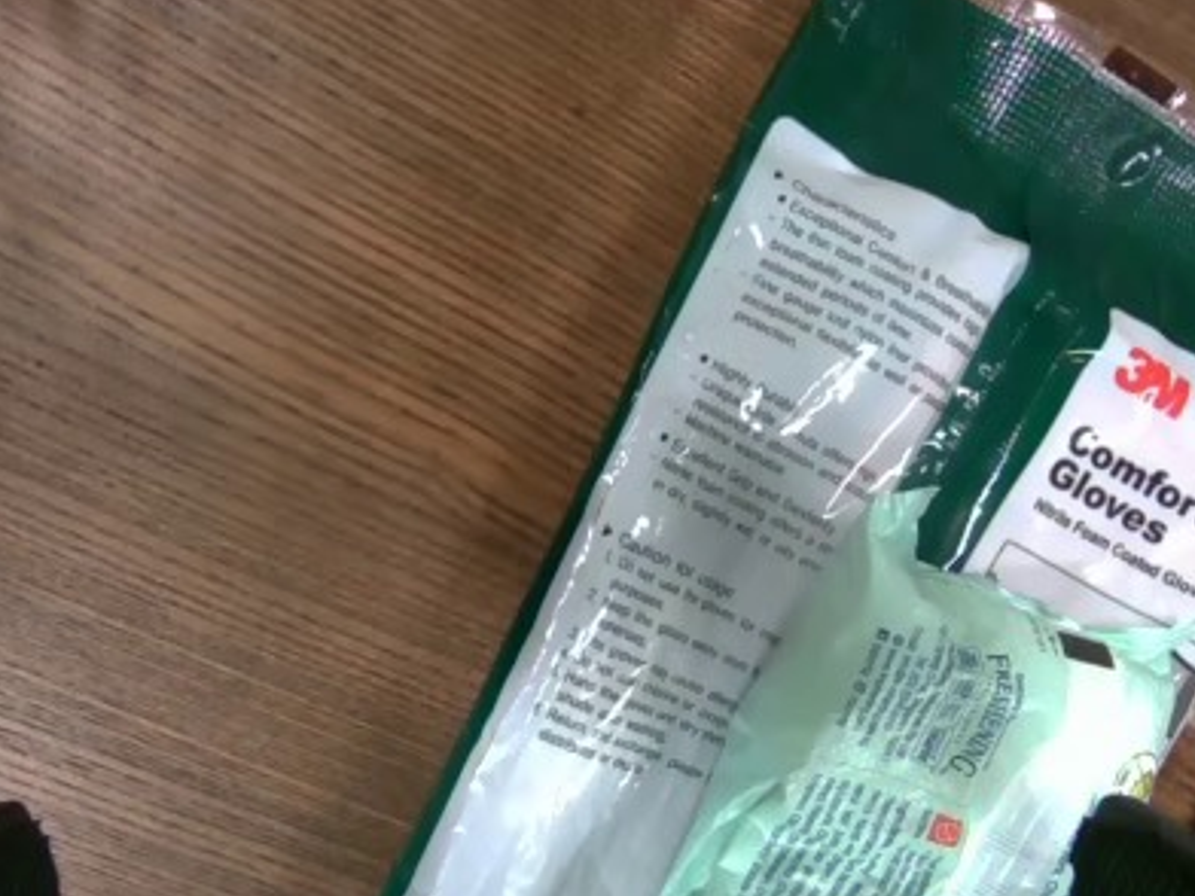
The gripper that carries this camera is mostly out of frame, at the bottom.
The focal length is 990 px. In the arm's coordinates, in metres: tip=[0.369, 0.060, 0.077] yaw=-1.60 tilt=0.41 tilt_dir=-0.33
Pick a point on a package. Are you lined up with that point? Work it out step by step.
Package: at (943, 138)
Spot straight below the gripper: (505, 660)
Gap right in the image ≈ 0.079 m
Gap up in the image ≈ 0.095 m
Image right, in the arm's axes = (cos(yaw), sin(yaw)) = (cos(-1.60), sin(-1.60)) = (-0.029, -1.000)
Image up, in the arm's axes = (-sin(yaw), cos(yaw)) = (1.000, -0.029)
Move = gap right · image right + gap up · image up = 0.079 · (-0.029, -1.000) + 0.095 · (1.000, -0.029) = (0.093, -0.082) m
New position = tip + move = (0.369, 0.060) + (0.093, -0.082) = (0.462, -0.022) m
Distance to move = √(0.093² + (-0.082)²) = 0.124 m
Lined up (within 0.02 m)? 0.124 ≥ 0.02, so no
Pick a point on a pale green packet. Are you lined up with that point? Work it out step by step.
Pale green packet: at (949, 717)
Spot straight below the gripper: (505, 660)
Gap right in the image ≈ 0.065 m
Gap up in the image ≈ -0.002 m
Image right, in the arm's axes = (cos(yaw), sin(yaw)) = (cos(-1.60), sin(-1.60)) = (-0.029, -1.000)
Image up, in the arm's axes = (-sin(yaw), cos(yaw)) = (1.000, -0.029)
Move = gap right · image right + gap up · image up = 0.065 · (-0.029, -1.000) + (-0.002) · (1.000, -0.029) = (-0.004, -0.065) m
New position = tip + move = (0.369, 0.060) + (-0.004, -0.065) = (0.365, -0.005) m
Distance to move = √((-0.004)² + (-0.065)²) = 0.065 m
Lined up (within 0.02 m)? 0.065 ≥ 0.02, so no
